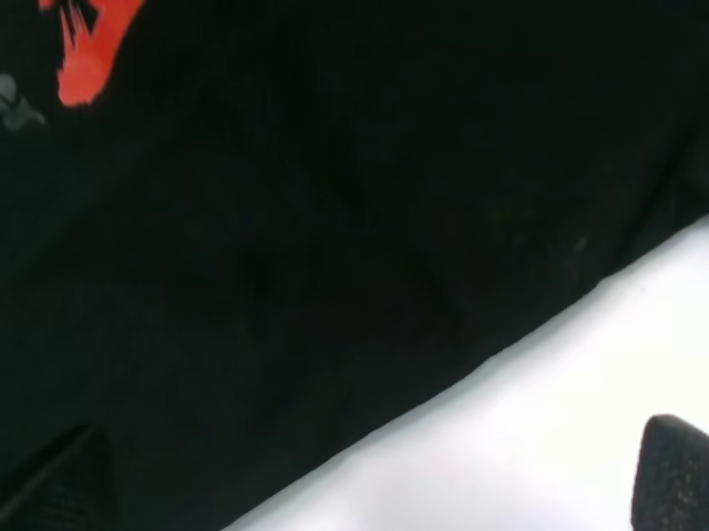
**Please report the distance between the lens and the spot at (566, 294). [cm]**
About 16.1 cm

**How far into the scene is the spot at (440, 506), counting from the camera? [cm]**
About 18.1 cm

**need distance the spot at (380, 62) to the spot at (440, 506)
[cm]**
About 11.5 cm

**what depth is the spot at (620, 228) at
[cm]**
About 15.6 cm

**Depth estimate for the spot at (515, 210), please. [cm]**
About 16.1 cm

